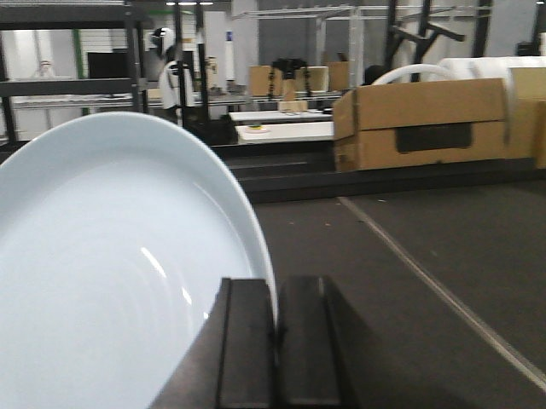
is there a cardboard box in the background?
yes, there's a brown cardboard box toward the right.
Taking depth into account, what's the distance between the spot at <354, 137> and the plate at <112, 272>? I need it in inches.
Approximately 46.8 inches.
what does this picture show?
a big, smooth white rounded object, maybe a plate or bowl, is close to the camera over a dark surface, with a cluttered workspace behind it.
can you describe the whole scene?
a smooth white rounded object fills the left side up close, with dark gripper parts at the bottom edge. behind it is a dark surface with a pale line running across it. farther back there are cardboard boxes, dark frames and what looks like robot equipment.
